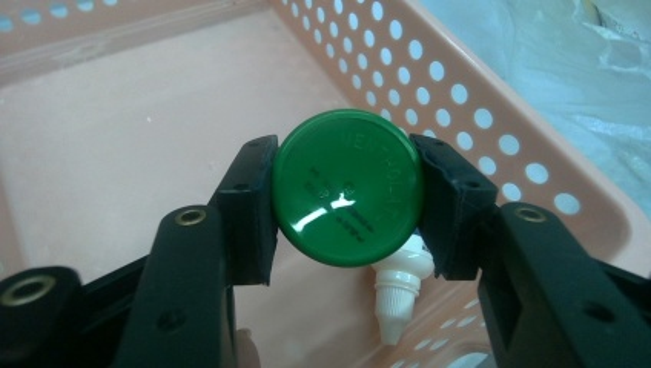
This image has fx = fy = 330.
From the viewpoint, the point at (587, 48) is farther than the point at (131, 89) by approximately 2.4 inches.
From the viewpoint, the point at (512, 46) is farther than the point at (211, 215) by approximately 7.7 inches.
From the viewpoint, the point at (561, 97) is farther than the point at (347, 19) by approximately 2.4 inches.
